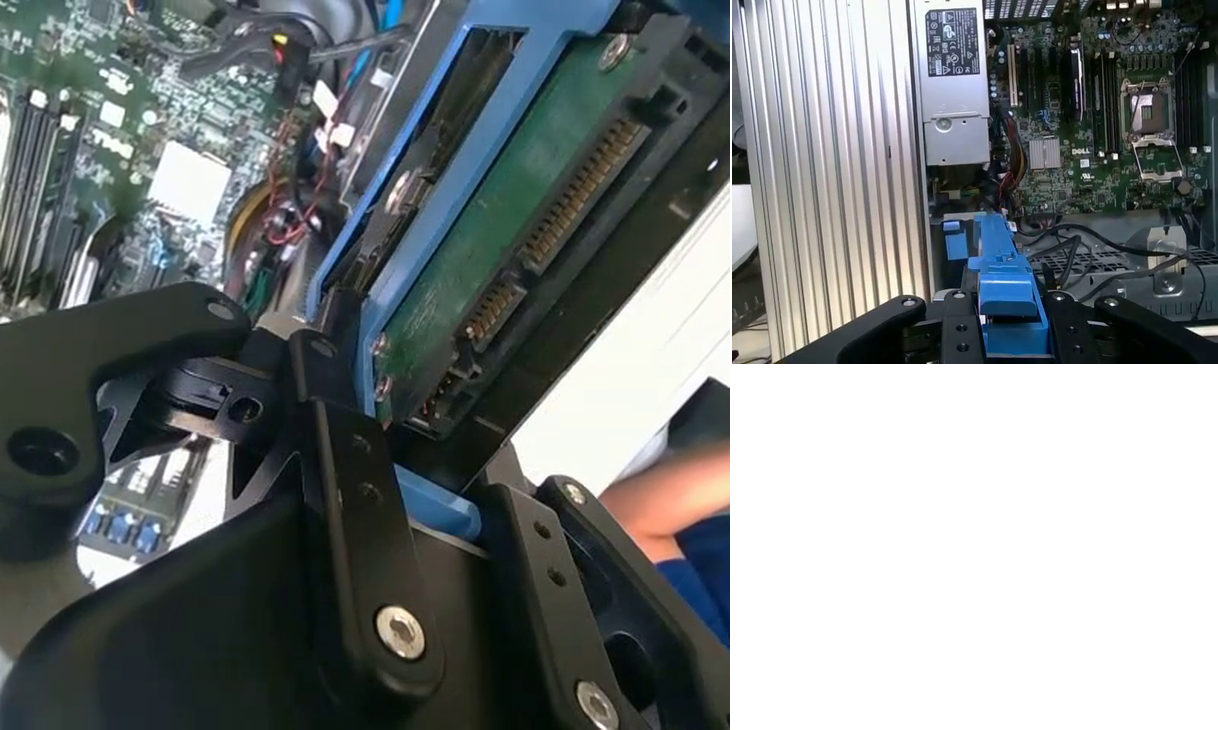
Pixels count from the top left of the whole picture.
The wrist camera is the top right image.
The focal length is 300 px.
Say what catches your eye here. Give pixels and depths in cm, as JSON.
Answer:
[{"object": "disk", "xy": [1005, 291], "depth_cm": 10.1}]

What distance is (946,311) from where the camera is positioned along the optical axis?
3.85 inches

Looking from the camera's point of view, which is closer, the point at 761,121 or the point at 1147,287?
the point at 1147,287

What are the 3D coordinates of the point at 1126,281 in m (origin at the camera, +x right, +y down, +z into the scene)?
(0.188, 0.117, 0.369)

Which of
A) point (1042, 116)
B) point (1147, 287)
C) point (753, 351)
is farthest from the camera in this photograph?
point (753, 351)

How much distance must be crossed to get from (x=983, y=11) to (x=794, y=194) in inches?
15.65

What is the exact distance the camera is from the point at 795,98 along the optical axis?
1.543 feet

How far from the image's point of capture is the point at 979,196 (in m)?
0.40

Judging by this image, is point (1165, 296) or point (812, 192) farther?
point (812, 192)

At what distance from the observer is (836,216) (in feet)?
1.58

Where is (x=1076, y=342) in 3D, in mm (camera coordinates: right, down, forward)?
(28, 43, 82)

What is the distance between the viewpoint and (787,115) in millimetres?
473

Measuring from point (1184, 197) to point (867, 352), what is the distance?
50.9cm

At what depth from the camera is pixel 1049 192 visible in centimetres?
45.3

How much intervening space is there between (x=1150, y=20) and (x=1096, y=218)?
0.996ft

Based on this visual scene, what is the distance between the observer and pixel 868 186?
480 millimetres

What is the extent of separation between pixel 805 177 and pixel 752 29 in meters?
0.24

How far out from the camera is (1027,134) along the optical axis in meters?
0.45
